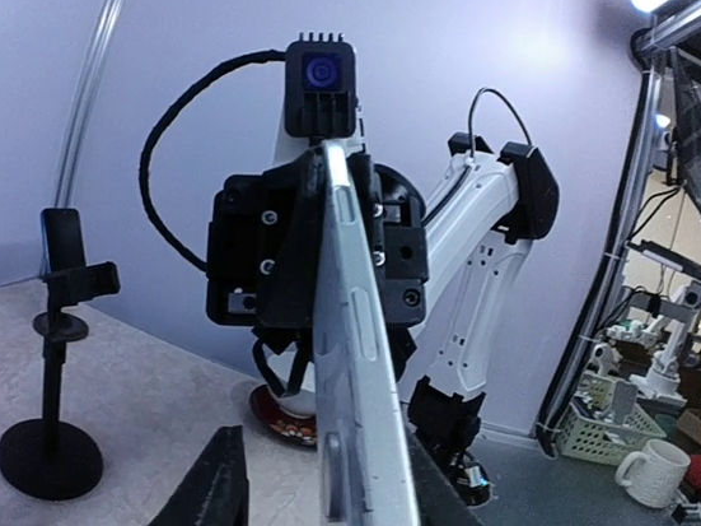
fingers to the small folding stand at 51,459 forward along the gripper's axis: 15.1 cm
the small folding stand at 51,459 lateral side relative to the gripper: Left
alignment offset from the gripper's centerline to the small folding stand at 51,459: 25.0 cm to the left / 27.7 cm down
